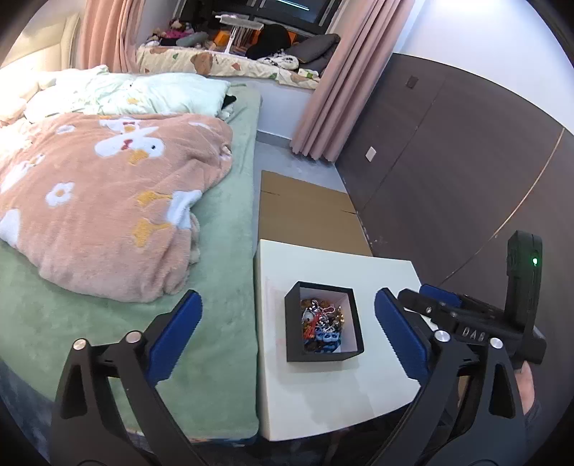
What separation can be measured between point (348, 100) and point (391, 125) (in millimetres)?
431

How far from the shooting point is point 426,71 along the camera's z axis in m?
0.904

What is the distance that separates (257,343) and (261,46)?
2.035m

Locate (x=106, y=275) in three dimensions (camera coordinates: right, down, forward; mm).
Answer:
(-250, 63, 225)

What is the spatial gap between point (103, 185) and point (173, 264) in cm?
20.3

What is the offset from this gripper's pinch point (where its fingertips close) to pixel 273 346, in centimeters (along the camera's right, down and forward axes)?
(-2.1, 14.4, 17.5)

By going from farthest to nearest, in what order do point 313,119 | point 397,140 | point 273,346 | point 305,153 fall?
point 305,153, point 313,119, point 397,140, point 273,346

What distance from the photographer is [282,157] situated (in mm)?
1724

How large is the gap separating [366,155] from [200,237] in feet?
4.744

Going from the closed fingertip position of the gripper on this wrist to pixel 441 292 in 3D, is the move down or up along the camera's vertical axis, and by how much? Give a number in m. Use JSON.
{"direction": "down", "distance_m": 0.043}

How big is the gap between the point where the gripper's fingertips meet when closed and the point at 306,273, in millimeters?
307

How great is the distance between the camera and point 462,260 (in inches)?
27.19

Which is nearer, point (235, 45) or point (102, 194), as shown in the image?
point (102, 194)

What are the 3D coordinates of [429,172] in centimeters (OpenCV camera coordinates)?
(72.4, -28.9, 92.7)

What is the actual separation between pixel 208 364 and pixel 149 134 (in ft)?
1.590

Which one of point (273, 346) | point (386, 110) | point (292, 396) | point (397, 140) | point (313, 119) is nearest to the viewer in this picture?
point (292, 396)

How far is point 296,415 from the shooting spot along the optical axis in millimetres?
234

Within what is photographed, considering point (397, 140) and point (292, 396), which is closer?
point (292, 396)

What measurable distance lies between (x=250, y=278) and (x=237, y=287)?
3.3 centimetres

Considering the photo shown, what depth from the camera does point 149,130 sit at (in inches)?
16.46

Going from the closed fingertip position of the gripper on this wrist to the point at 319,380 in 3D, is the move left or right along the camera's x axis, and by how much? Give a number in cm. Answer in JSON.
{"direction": "right", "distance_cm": 5.1}

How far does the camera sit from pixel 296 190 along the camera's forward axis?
4.752ft

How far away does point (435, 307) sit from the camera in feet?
0.522

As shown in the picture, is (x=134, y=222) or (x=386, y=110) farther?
(x=386, y=110)

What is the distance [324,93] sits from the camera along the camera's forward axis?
1.368 metres

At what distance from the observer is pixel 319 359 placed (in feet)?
0.961

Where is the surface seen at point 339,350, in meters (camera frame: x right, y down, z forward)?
(0.091, 0.208, 0.335)
